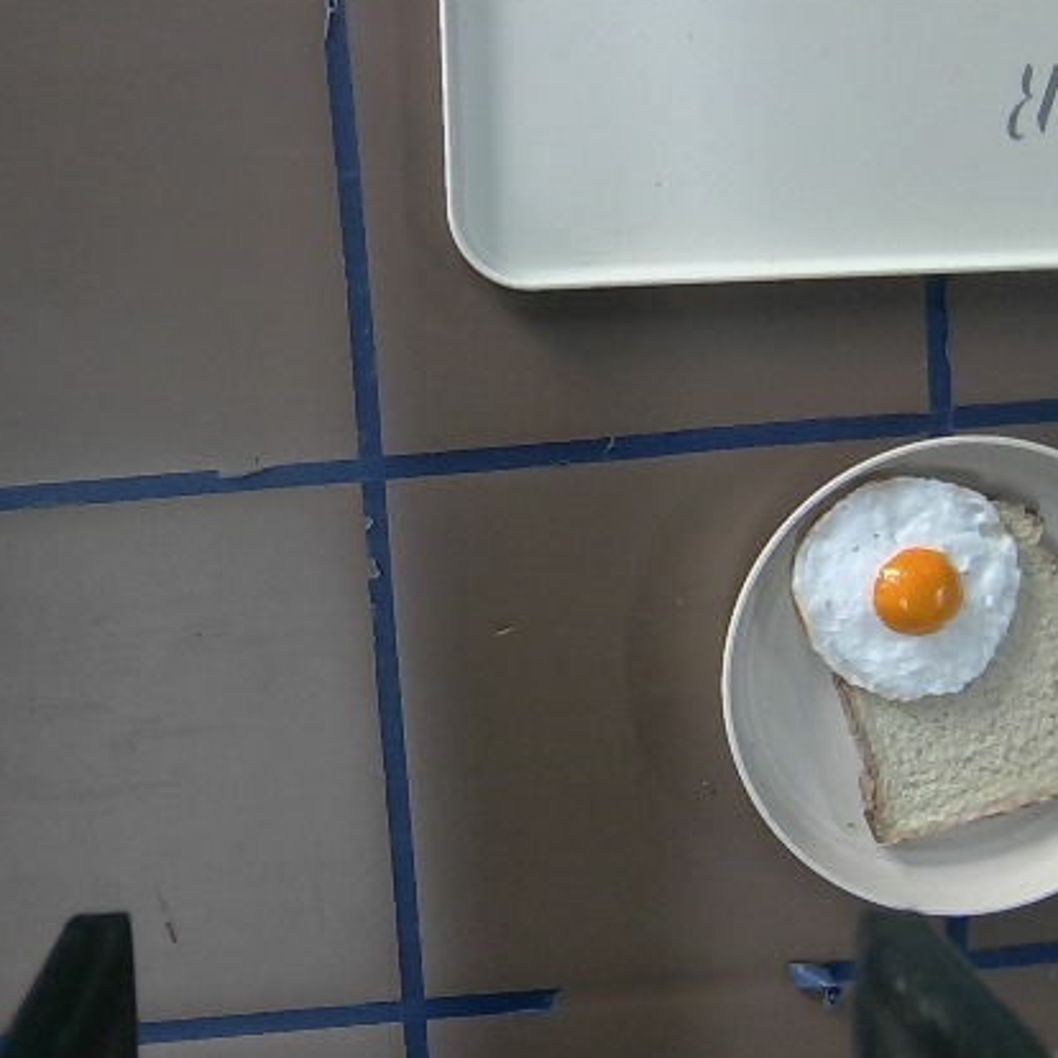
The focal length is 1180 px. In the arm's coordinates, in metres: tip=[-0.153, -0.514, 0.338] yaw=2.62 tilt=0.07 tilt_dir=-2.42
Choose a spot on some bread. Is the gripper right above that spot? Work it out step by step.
Bread: pixel (1031, 732)
Spot straight below the gripper: (412, 614)
Gap right in the picture ≈ 0.255 m
Gap up in the picture ≈ -0.052 m
Picture right, in the arm's axes = (cos(yaw), sin(yaw)) = (cos(2.62), sin(2.62)) = (-0.867, 0.498)
Picture up, in the arm's axes = (-sin(yaw), cos(yaw)) = (-0.498, -0.867)
Move = gap right × picture right + gap up × picture up = 0.255 × (-0.867, 0.498) + (-0.052) × (-0.498, -0.867) = (-0.195, 0.172) m
Goal = tip + move = (-0.153, -0.514) + (-0.195, 0.172) = (-0.348, -0.342) m
Length of the move = √((-0.195)² + 0.172²) = 0.260 m
Lined up (within 0.02 m)? 0.260 ≥ 0.02, so no
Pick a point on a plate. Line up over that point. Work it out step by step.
Plate: pixel (798, 757)
Spot straight below the gripper: (412, 614)
Gap right in the picture ≈ 0.161 m
Gap up in the picture ≈ -0.063 m
Picture right, in the arm's axes = (cos(yaw), sin(yaw)) = (cos(2.62), sin(2.62)) = (-0.867, 0.498)
Picture up, in the arm's axes = (-sin(yaw), cos(yaw)) = (-0.498, -0.867)
Move = gap right × picture right + gap up × picture up = 0.161 × (-0.867, 0.498) + (-0.063) × (-0.498, -0.867) = (-0.108, 0.135) m
Goal = tip + move = (-0.153, -0.514) + (-0.108, 0.135) = (-0.261, -0.379) m
Length of the move = √((-0.108)² + 0.135²) = 0.173 m
Already lined up (within 0.02 m)? 0.173 ≥ 0.02, so no
